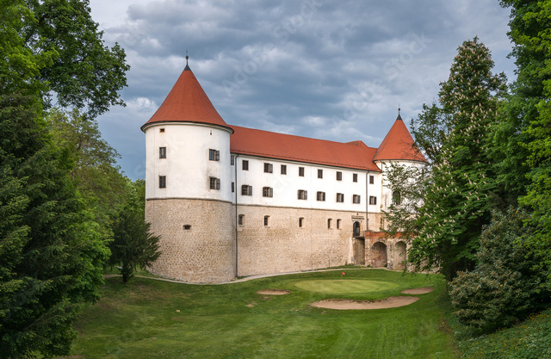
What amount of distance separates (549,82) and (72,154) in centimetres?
2473

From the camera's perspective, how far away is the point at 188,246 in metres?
41.0

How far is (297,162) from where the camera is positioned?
167ft

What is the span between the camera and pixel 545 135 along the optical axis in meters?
16.1

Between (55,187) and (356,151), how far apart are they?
48596 millimetres

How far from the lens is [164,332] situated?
2416 cm

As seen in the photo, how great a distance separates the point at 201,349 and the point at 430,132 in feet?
53.8

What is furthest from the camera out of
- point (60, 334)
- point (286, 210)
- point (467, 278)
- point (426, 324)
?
point (286, 210)

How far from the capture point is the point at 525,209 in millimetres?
18721

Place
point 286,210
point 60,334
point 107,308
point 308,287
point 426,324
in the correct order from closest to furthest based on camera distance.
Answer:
1. point 60,334
2. point 426,324
3. point 107,308
4. point 308,287
5. point 286,210

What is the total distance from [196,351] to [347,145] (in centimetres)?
4224

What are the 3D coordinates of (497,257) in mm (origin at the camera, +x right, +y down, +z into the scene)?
(9009, 3175, 17869)

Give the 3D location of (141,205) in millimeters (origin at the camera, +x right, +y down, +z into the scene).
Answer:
(-15382, 3137, 55777)

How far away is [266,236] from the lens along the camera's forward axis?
48.4 meters

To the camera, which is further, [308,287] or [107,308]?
[308,287]

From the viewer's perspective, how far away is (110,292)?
99.8 feet

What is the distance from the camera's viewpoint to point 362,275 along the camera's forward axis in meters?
45.7

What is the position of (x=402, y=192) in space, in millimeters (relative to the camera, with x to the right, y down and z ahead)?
(7026, 723, 25005)

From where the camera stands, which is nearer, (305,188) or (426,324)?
(426,324)

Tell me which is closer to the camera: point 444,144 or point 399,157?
point 444,144

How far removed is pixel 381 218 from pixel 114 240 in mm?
33820

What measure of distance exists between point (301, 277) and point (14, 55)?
33.4 metres

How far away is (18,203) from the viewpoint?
10188 millimetres
